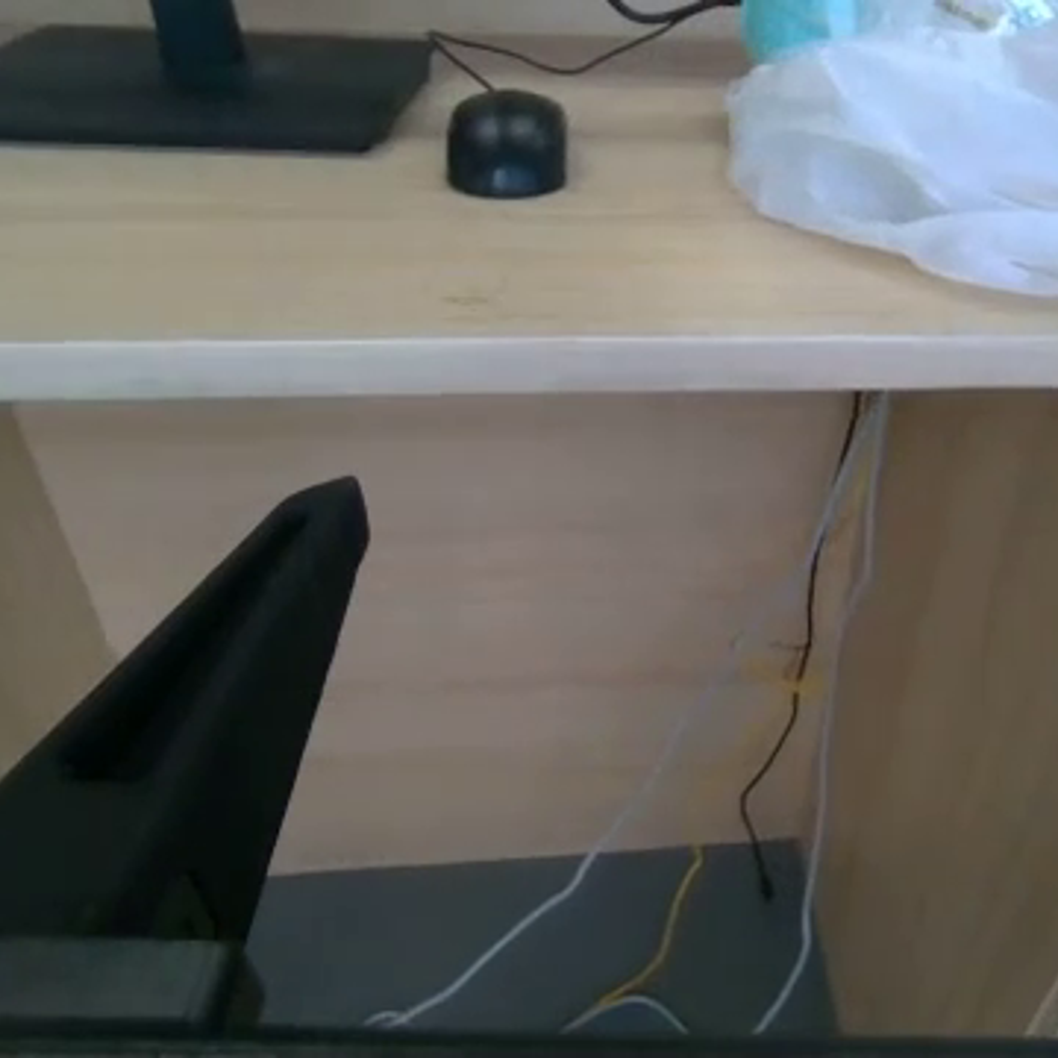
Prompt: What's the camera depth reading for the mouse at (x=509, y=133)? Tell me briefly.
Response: Roughly 15.4 in.

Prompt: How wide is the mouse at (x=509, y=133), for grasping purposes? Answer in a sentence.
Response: I'd put it at 1.9 in.

